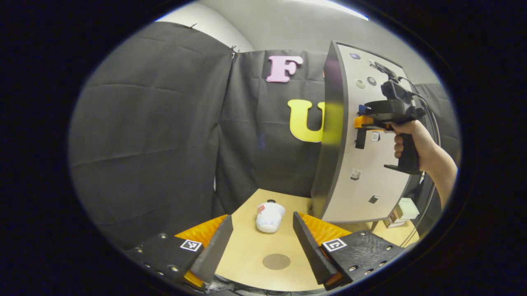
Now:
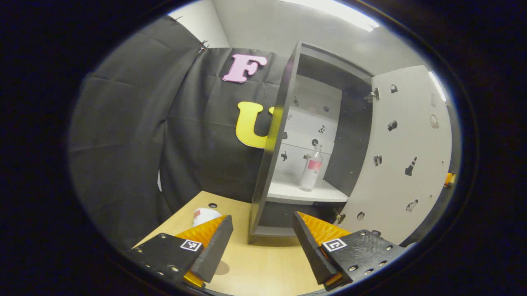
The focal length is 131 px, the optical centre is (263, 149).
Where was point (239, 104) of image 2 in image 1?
[289, 102]
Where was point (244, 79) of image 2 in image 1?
[287, 79]
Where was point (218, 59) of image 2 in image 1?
[256, 62]
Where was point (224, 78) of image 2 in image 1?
[267, 79]
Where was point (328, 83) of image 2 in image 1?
hidden
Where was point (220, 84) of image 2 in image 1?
[265, 86]
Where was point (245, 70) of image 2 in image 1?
[285, 70]
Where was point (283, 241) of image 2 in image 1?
hidden
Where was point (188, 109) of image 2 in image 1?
[241, 108]
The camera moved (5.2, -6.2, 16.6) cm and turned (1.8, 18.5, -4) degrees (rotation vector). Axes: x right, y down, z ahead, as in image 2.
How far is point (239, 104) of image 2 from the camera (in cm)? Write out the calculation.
Same point in image 1: (289, 102)
Lens distortion: too large to triangulate
Depth by eye ≈ 81.8 cm
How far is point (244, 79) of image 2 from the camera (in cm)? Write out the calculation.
Same point in image 1: (287, 79)
Lens distortion: too large to triangulate
Depth by eye ≈ 83.6 cm
